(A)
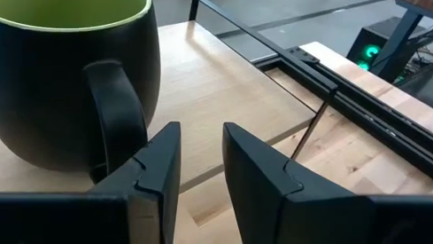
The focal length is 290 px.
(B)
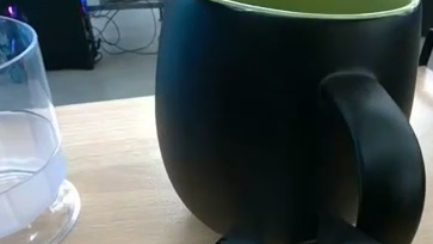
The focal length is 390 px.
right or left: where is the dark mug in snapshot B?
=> Right.
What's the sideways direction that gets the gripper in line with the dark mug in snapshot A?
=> Left.
